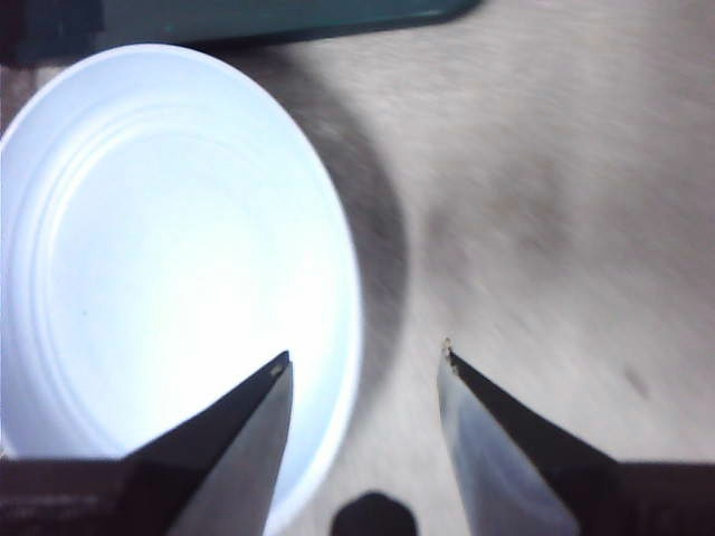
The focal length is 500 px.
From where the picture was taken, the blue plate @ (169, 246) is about 8.6 in away.
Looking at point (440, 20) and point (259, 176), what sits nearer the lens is point (440, 20).
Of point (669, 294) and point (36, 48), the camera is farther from point (36, 48).
